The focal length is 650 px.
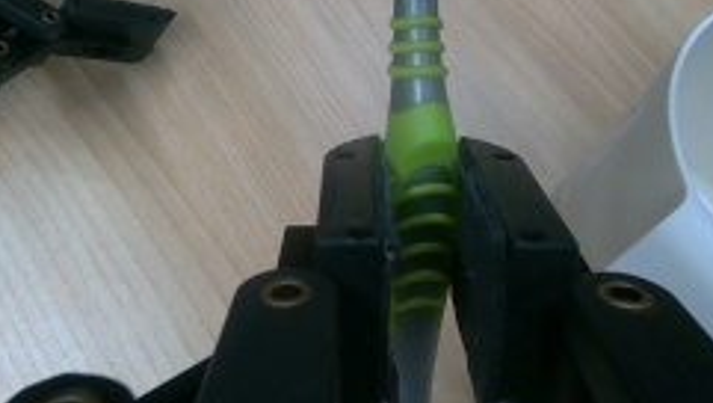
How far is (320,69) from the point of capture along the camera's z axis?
242 millimetres

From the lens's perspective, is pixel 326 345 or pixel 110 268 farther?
pixel 110 268

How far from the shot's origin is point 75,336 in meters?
0.210

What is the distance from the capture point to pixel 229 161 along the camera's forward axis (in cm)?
23.0

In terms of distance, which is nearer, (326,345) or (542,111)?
(326,345)

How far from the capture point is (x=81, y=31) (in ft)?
0.677

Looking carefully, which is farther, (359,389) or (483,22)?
(483,22)

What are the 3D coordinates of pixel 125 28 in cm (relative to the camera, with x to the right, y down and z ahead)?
(-7.8, -5.9, 21.4)

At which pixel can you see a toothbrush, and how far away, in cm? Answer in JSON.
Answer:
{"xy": [415, 34], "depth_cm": 9.9}

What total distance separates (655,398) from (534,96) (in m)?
0.194

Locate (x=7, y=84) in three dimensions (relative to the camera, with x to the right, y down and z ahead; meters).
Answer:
(-0.130, -0.044, 0.236)

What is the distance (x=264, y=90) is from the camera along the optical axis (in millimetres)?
239

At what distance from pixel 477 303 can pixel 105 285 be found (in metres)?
0.163

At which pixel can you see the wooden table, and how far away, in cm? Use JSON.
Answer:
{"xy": [176, 200], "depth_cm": 22.4}

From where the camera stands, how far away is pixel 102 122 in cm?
23.3

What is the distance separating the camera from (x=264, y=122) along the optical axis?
235 millimetres

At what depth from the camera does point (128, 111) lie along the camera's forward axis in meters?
0.234

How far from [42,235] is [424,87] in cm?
17.1

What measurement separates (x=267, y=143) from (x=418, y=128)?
14.1 centimetres
